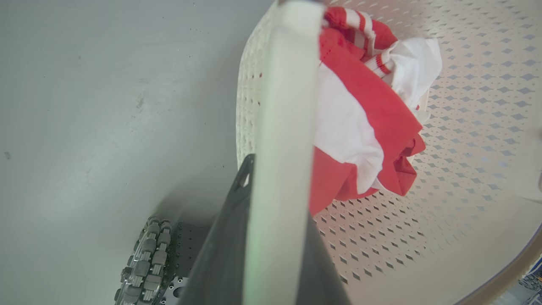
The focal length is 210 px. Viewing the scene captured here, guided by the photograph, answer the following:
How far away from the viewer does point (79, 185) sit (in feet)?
0.870

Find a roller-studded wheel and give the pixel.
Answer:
[146,254]

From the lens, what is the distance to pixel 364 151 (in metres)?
0.164

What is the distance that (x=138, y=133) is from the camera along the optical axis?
0.273 meters
